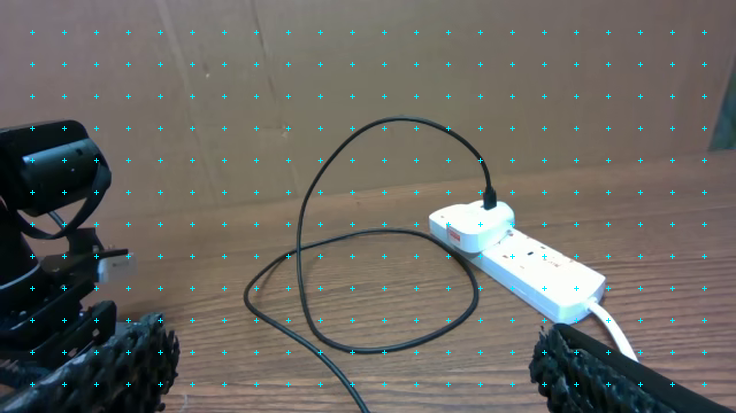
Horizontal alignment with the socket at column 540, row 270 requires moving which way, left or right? right
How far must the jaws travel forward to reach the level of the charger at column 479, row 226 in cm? 26.8 centimetres
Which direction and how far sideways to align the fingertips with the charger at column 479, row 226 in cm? right 11.5 centimetres
